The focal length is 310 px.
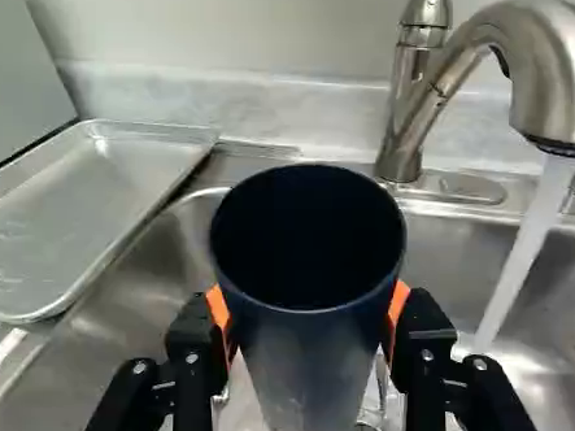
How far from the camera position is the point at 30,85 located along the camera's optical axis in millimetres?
416

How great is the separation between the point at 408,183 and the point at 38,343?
1.226 feet

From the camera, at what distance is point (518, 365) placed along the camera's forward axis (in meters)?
0.367

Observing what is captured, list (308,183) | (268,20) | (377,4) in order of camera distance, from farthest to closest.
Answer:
1. (268,20)
2. (377,4)
3. (308,183)

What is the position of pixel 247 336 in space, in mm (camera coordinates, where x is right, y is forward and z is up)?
(-15, 116, -46)

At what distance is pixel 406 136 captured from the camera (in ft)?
1.005

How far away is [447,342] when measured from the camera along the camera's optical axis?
11.0 cm

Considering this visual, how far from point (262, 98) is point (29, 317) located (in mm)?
351

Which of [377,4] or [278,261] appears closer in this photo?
[278,261]

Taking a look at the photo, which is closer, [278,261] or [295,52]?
[278,261]

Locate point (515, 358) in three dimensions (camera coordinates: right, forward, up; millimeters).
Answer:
(295, 370, -185)

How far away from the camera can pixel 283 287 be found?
0.180m

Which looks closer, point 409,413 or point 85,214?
point 409,413

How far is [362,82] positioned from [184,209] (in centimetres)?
27.8

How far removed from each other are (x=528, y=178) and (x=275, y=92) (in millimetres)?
345

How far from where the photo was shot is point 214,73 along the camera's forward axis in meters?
0.446

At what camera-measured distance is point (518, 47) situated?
13.3 cm

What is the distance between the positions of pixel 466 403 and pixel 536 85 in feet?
0.428

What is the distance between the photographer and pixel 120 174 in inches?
16.46

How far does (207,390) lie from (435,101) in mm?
262

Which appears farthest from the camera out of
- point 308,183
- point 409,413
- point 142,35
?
point 142,35

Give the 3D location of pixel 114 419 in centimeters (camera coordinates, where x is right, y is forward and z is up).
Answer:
(-5.5, 10.0, -6.6)

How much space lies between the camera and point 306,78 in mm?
417
